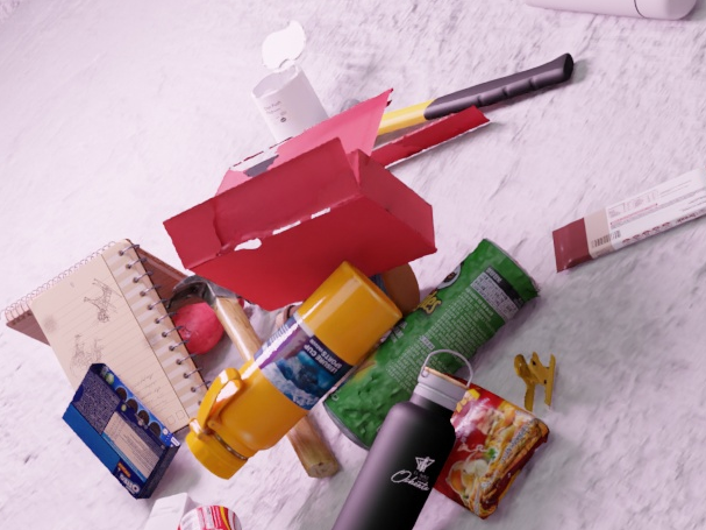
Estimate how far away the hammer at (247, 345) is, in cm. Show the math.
Edge pixels: (181, 280), (339, 469)
Physical span parallel to the image plane ≈ 26.3 cm
Span in the image = √((339 - 181)² + (469 - 280)²) = 246 px
Focal length ≈ 1070 px
Depth = focal length · physical span / span in the image = 1070 · 26.3 / 246 = 114.4 cm
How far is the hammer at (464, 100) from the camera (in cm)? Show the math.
Edge pixels: (377, 130), (574, 64)
Physical span parallel to the image plane ≈ 24.3 cm
Span in the image = √((574 - 377)² + (130 - 64)²) = 208 px
Depth = focal length · physical span / span in the image = 1070 · 24.3 / 208 = 125.0 cm
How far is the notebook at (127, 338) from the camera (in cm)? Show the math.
Edge pixels: (82, 263), (182, 435)
Physical span parallel to the image plane ≈ 23.2 cm
Span in the image = √((182 - 82)² + (435 - 263)²) = 199 px
Depth = focal length · physical span / span in the image = 1070 · 23.2 / 199 = 124.7 cm
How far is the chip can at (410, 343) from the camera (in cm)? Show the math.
Edge pixels: (515, 260), (342, 433)
Physical span parallel to the image plane ≈ 22.9 cm
Span in the image = √((515 - 342)² + (433 - 260)²) = 245 px
Depth = focal length · physical span / span in the image = 1070 · 22.9 / 245 = 100.0 cm
